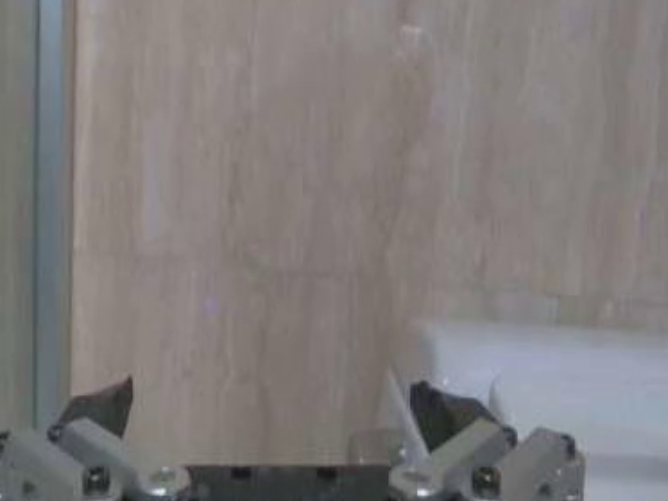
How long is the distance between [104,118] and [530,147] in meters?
0.482

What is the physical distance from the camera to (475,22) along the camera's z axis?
2.163ft

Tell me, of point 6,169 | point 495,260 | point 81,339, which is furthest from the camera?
point 495,260

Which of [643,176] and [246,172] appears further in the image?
[643,176]

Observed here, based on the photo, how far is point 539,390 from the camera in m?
0.483

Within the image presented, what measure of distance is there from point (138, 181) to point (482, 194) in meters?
0.391

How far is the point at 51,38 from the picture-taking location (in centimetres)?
57.4

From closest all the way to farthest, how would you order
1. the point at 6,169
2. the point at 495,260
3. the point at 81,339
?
the point at 6,169
the point at 81,339
the point at 495,260

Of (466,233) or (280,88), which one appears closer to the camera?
(280,88)

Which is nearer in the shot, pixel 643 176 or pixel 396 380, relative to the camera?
pixel 396 380

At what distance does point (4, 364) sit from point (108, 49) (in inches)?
11.07

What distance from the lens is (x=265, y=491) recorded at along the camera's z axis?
138 millimetres

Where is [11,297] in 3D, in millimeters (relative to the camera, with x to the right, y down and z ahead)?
(-344, 39, 580)

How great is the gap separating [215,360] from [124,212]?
6.53 inches

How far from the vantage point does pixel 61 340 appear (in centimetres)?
62.6

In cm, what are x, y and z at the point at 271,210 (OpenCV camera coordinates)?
(-7.3, -3.4, 65.6)

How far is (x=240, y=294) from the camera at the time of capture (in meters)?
0.662

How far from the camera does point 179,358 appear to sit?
2.167 feet

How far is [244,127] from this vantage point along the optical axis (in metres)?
0.640

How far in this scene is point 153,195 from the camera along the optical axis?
635mm

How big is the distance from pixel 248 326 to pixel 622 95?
1.531ft

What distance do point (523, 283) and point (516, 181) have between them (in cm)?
9.1

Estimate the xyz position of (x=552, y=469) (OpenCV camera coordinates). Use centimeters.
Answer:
(5.4, 4.1, 15.6)
